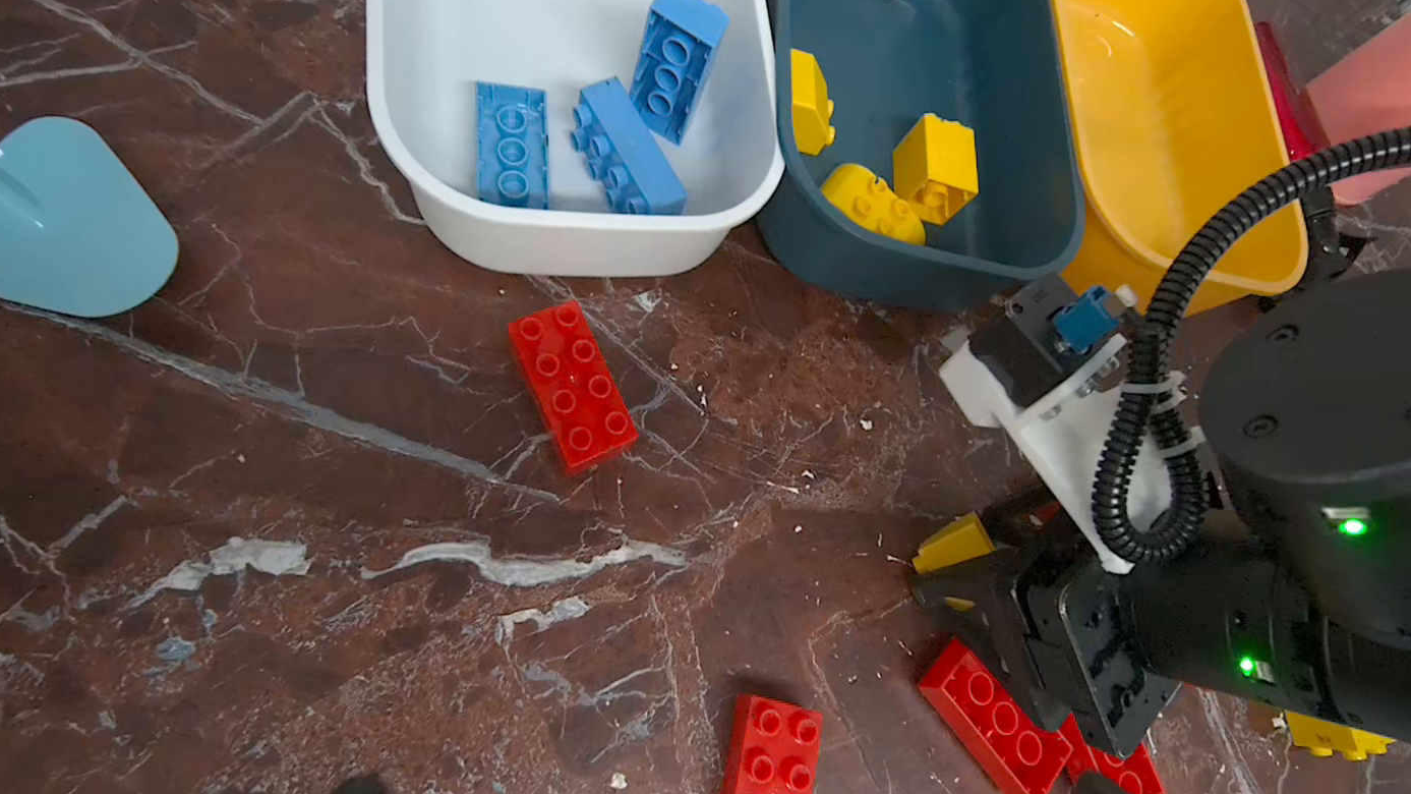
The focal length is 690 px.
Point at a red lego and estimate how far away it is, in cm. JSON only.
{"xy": [562, 362], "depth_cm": 28.7}
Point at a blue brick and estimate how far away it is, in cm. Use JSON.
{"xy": [684, 23], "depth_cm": 29.3}
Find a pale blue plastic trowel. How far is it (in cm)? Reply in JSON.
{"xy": [47, 231], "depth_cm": 25.6}
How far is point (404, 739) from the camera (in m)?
0.251
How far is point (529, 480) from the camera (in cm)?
28.8
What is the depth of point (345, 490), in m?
0.267
